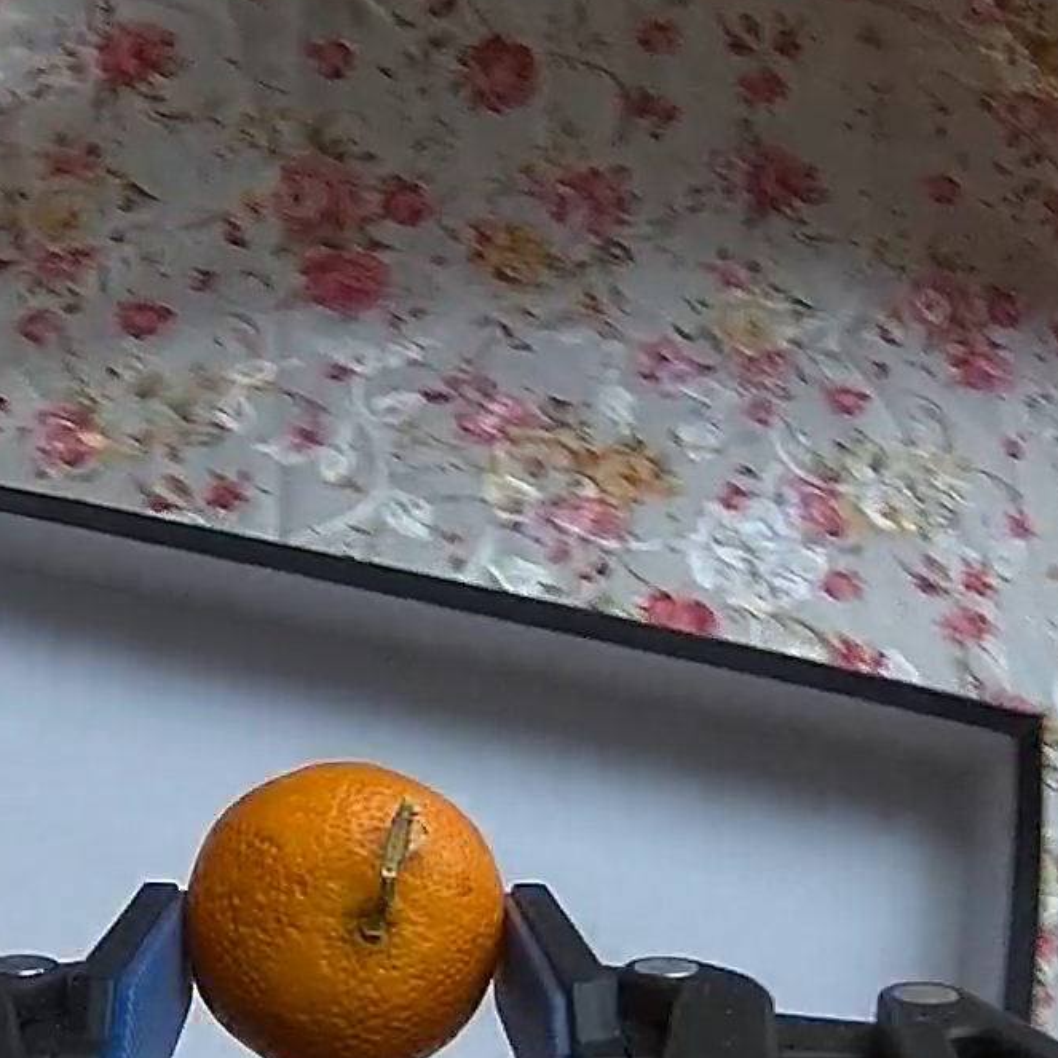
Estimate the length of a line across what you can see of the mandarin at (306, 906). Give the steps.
True size ≈ 3.7 cm
Edge pixels: (199, 855), (486, 991)
Apparent size = √((486 − 199)² + (991 − 855)²) = 318 px
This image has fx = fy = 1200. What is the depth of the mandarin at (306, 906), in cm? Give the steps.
Distance = focal length × true size / apparent size = 1200 × 3.7 / 318 = 14.0 cm
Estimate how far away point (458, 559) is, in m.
0.346
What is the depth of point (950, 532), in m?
0.354
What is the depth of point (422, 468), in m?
0.362
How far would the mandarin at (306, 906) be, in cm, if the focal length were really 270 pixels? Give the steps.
Distance = focal length × true size / apparent size = 270 × 3.7 / 318 = 3.1 cm
